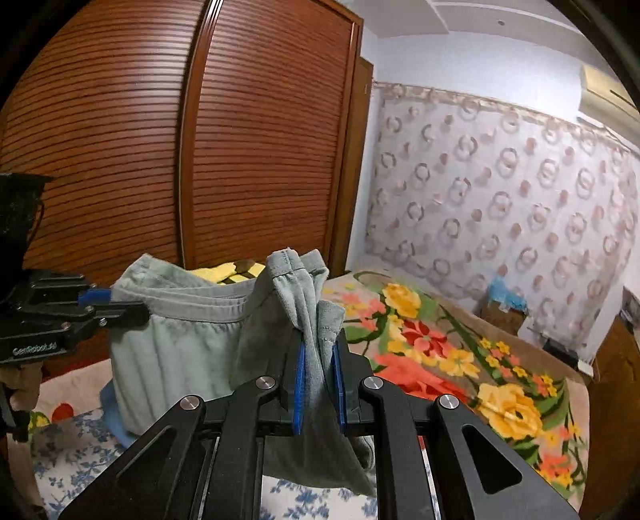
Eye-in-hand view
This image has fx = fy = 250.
Relative to the camera, the point at (461,137) sits at a depth of 1.31 m.
Relative to the camera, the point at (184,157) sits at a depth of 0.70 m.
Relative to the camera, the point at (223,174) sits at a depth of 0.84 m.
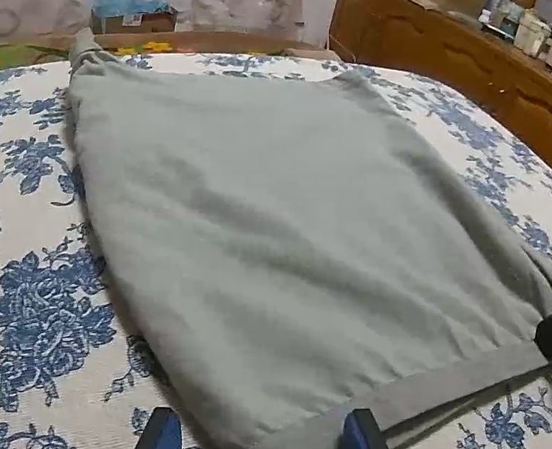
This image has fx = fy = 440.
Relative to the camera, the point at (181,351) sits at a depth of 0.13 m.
Relative to the camera, the point at (491,20) sits at a depth of 1.48 m.
Relative to the camera, the point at (179,301) sits at a depth of 0.14 m.
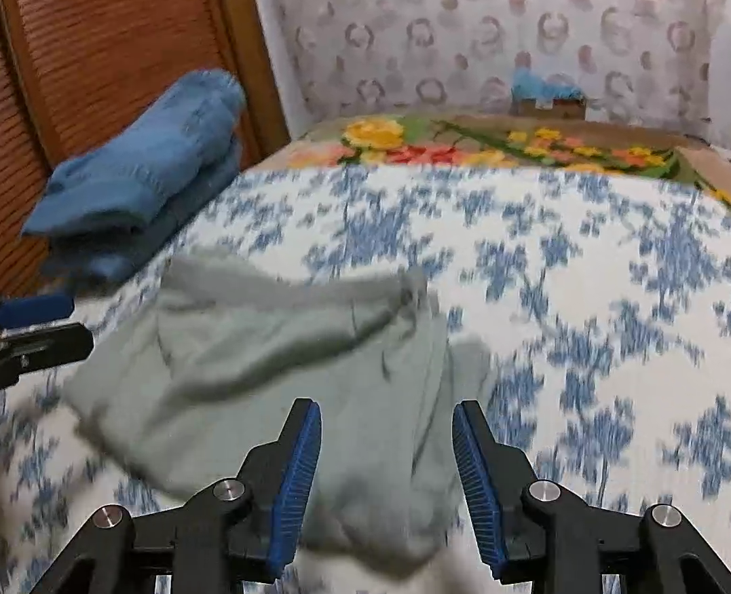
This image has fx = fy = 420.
Relative to the camera, the point at (252,330) sits at a depth of 0.23 m.
Relative to the camera, the point at (284,475) sits at a depth of 0.08 m.
Relative to the camera, the point at (681,282) sits at a depth of 0.22 m.
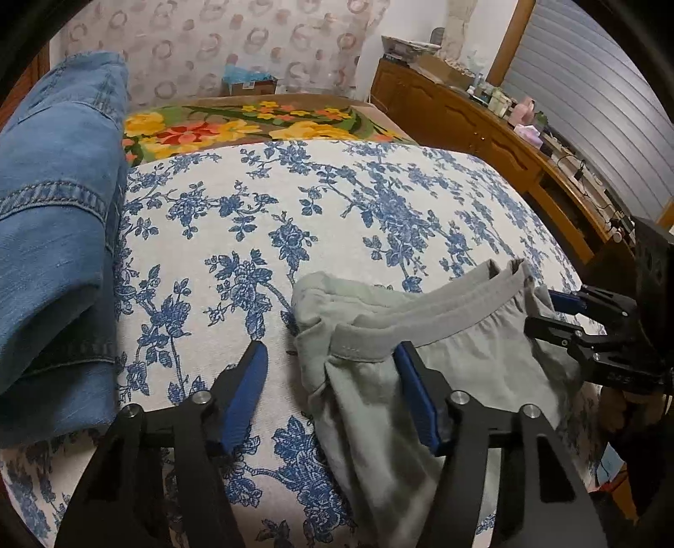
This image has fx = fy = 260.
Relative to the camera, the point at (201,296) sits at a depth of 0.13 m.
Relative to the camera, the point at (485,392) sits at a depth of 0.12 m.
Relative to the camera, the point at (278,398) sits at a depth of 0.11 m.
